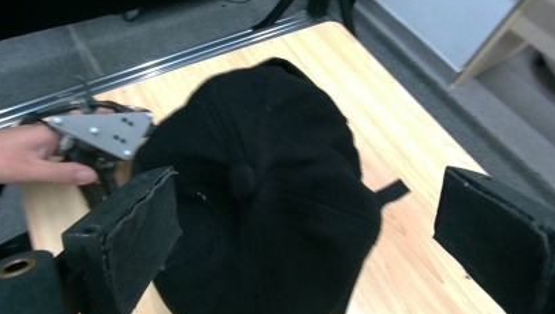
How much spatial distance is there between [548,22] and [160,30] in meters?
1.585

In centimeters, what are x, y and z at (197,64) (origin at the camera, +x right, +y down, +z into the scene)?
(-14.0, -16.1, 52.0)

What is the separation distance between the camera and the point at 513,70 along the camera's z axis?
60.60 inches

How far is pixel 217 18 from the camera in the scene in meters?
1.504

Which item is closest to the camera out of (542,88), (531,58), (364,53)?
(364,53)

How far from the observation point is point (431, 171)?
455 mm

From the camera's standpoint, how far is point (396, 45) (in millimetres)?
1542

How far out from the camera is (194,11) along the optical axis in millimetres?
1511

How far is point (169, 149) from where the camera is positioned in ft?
0.570

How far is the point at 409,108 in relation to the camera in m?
0.515

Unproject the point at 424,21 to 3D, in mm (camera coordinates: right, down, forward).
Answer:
(704, -648, 1401)

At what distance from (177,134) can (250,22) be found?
1506mm

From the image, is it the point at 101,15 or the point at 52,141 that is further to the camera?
the point at 101,15

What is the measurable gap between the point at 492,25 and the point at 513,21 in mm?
65

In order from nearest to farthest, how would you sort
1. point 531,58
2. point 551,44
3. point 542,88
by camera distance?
1. point 551,44
2. point 542,88
3. point 531,58

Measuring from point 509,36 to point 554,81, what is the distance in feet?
1.759

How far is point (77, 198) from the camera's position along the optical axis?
0.383 metres

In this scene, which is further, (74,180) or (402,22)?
(402,22)

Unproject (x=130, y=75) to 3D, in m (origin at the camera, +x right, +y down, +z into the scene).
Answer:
(-0.622, -0.343, 1.259)

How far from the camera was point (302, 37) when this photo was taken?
22.92 inches

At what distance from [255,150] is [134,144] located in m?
0.207

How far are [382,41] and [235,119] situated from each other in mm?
1617

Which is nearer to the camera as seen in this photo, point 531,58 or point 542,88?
point 542,88
